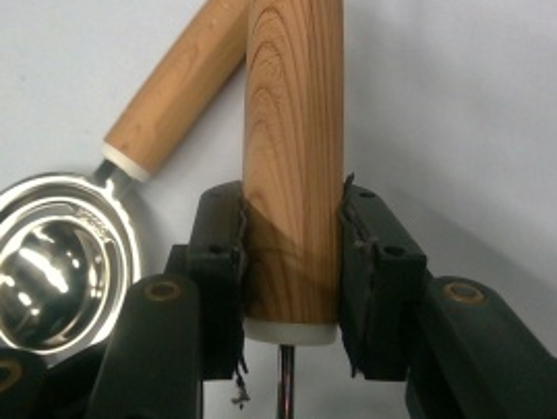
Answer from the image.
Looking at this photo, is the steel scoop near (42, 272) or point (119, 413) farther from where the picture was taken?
The steel scoop near (42, 272).
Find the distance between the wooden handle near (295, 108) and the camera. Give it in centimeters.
9.7 cm.
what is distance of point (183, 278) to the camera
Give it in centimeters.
7.6 cm.
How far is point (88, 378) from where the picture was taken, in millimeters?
67 mm.
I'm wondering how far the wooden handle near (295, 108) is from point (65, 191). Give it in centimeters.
9.3 cm.
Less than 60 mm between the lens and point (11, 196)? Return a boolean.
False
